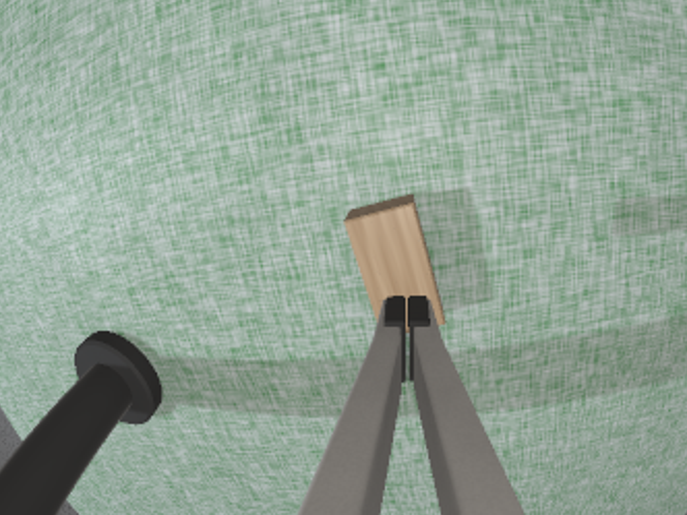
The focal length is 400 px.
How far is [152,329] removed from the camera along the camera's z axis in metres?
0.301

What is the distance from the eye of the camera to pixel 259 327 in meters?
0.283

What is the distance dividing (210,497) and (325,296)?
0.293 meters

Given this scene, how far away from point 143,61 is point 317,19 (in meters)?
0.122

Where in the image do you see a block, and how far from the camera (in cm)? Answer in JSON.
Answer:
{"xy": [394, 253], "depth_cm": 22.1}

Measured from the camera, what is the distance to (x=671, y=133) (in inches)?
7.61

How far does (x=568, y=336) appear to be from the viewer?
254mm

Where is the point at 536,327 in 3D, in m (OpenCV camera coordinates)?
(0.133, 0.050, 0.255)

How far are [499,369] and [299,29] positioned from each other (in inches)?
10.39

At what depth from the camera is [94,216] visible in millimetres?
274

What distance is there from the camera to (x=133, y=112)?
0.795ft

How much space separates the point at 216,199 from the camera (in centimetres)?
25.5

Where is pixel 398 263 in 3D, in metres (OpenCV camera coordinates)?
(0.030, 0.003, 0.222)

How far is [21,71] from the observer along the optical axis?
0.795 ft
